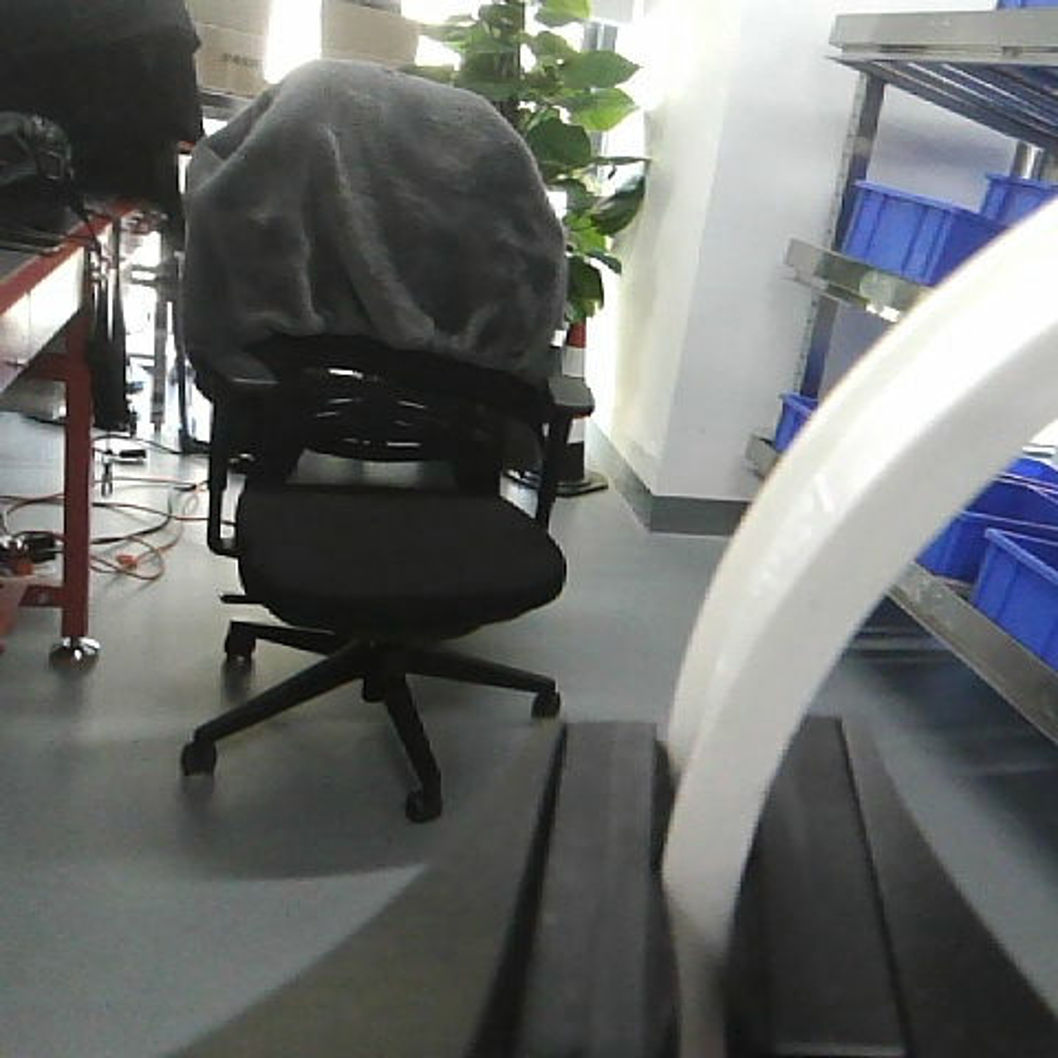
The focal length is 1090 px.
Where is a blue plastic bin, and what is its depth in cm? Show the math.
Position in the image: (918, 236)
Endpoints: (909, 278), (931, 199)
Apparent size = √((931 - 909)² + (278 - 199)²) = 82 px
Real size ≈ 15.9 cm
Depth = focal length · real size / apparent size = 1090 · 15.9 / 82 = 211.4 cm
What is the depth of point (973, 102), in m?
2.574
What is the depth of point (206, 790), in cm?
169.8
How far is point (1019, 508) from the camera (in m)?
2.421
